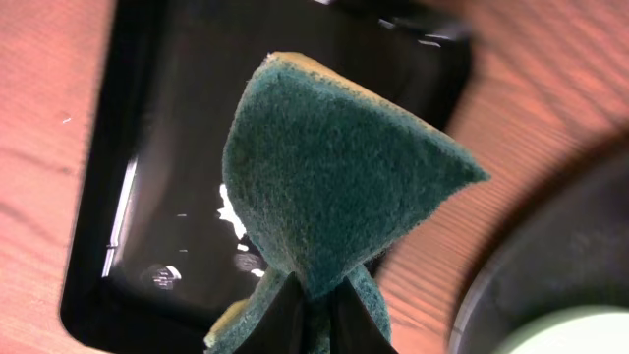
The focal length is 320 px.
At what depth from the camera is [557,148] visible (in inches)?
8.64

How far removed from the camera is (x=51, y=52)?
202 mm

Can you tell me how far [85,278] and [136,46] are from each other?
16.2cm

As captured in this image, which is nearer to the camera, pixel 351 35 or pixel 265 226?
pixel 265 226

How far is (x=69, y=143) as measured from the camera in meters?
0.22

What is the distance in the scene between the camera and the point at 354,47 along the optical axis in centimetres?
19.8

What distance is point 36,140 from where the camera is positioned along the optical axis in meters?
0.22

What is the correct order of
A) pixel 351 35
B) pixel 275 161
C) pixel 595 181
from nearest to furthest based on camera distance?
pixel 275 161
pixel 351 35
pixel 595 181

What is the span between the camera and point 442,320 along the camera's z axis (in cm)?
25.8

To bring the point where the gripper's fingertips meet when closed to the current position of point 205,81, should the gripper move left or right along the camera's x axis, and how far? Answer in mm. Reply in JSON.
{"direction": "left", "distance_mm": 70}

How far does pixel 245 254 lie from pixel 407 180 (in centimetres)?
18.2

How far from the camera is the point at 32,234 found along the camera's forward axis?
0.24 metres

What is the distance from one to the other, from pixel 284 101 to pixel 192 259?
0.20 meters

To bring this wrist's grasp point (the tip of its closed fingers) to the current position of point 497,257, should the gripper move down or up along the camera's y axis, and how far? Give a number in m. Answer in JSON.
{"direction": "down", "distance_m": 0.026}

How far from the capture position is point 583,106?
8.33 inches

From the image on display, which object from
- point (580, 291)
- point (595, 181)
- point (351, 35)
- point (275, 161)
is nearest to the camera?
point (275, 161)

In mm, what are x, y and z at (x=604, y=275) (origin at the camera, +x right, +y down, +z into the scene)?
(219, 75, 241)

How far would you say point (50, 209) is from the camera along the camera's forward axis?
0.23m

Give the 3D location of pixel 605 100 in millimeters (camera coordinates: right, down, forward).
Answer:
(192, -51, 210)

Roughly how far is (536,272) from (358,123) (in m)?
0.24

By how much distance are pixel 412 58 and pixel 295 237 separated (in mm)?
161

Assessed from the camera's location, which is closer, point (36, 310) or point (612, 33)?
point (612, 33)

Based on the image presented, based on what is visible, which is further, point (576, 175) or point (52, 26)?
point (576, 175)

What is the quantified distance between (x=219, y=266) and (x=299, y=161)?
18.6 cm

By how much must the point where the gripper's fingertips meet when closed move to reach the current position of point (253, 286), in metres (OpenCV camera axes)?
(-0.048, 0.050, 0.149)

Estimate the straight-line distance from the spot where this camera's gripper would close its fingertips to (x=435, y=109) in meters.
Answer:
0.16

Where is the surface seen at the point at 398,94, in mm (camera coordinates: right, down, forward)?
(53, -53, 206)
